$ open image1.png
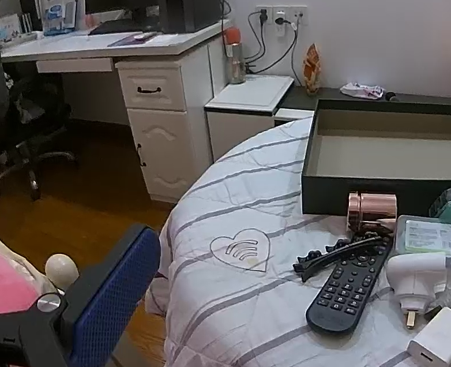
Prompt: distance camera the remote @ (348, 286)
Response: 306mm

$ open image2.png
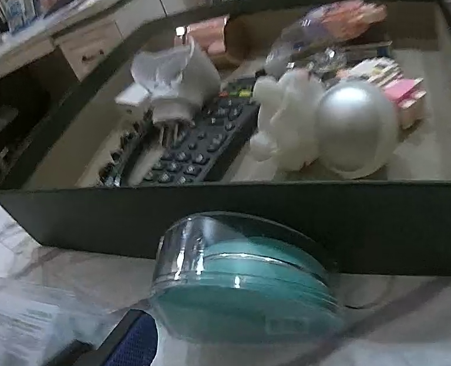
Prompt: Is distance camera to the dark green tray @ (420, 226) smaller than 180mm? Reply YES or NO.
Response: YES

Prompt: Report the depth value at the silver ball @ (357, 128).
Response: 152mm

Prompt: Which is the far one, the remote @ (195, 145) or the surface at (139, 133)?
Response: the surface at (139, 133)

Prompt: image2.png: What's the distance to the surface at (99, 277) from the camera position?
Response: 194mm

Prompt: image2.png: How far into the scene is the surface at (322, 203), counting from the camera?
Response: 113mm

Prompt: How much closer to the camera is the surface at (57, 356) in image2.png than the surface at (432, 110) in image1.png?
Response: 394mm

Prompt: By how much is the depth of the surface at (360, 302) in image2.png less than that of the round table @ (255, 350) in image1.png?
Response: 152mm

